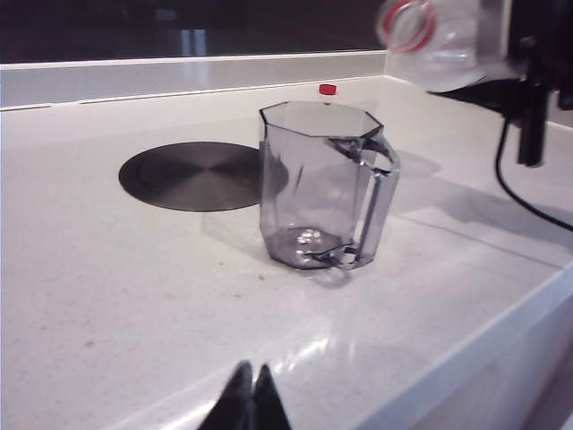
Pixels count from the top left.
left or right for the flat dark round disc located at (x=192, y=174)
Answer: left
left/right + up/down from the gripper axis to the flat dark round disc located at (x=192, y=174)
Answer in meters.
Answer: left by 0.096 m, down by 0.082 m
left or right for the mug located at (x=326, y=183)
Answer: right
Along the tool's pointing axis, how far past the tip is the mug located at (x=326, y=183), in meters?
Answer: 0.165 m
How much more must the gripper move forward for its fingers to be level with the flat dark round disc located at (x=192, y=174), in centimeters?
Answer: 31.3 cm
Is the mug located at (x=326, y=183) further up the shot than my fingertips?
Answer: yes
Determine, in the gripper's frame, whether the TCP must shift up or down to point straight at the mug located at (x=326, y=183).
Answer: down
